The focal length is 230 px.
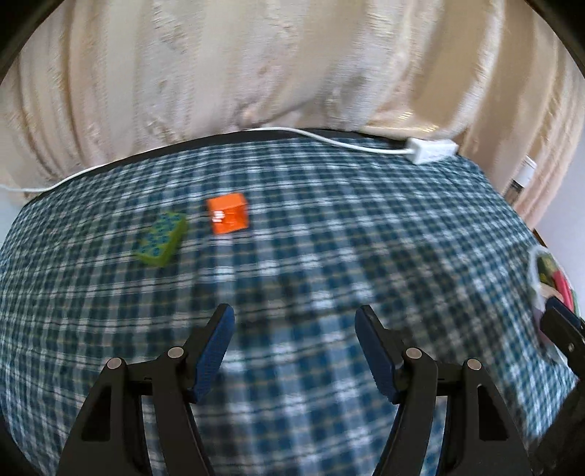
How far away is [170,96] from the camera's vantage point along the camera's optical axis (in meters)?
0.27

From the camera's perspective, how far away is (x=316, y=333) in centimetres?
16.0

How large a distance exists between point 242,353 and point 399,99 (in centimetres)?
49.9

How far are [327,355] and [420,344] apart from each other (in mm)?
81

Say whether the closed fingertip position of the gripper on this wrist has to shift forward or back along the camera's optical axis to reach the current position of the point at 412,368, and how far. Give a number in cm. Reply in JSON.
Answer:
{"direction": "back", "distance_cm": 6.7}

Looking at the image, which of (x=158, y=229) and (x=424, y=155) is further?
(x=424, y=155)

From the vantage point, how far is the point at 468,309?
0.17 m

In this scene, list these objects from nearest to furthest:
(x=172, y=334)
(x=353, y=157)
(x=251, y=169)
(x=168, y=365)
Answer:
1. (x=168, y=365)
2. (x=172, y=334)
3. (x=251, y=169)
4. (x=353, y=157)

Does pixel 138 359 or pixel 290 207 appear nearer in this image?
pixel 138 359

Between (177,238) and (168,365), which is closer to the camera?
(168,365)

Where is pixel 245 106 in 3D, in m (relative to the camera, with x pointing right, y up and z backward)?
(-0.082, 0.242, -0.324)

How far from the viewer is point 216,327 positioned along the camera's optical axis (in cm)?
9.0

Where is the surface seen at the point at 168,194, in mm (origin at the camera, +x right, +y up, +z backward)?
(-160, 69, -251)

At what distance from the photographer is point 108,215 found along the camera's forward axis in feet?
0.73

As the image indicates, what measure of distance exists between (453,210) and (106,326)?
44.8 centimetres

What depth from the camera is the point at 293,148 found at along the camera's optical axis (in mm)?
340

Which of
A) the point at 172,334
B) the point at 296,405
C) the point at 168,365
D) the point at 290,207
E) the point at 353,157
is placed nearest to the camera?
the point at 168,365

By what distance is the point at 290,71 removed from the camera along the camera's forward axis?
0.28 meters

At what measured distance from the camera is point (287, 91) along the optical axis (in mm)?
304

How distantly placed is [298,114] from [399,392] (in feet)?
1.37

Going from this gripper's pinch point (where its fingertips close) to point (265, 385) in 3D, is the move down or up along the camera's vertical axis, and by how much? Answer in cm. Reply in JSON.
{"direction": "down", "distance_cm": 5.8}

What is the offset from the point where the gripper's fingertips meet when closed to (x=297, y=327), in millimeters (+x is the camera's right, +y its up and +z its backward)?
(4, -24, -31)

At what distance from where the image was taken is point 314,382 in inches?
5.35

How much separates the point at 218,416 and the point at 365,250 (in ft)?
0.63

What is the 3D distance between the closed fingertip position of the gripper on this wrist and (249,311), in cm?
5.1

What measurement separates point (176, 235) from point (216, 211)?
5.0 centimetres

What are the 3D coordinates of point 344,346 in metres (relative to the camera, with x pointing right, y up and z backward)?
(0.038, -0.073, -0.154)
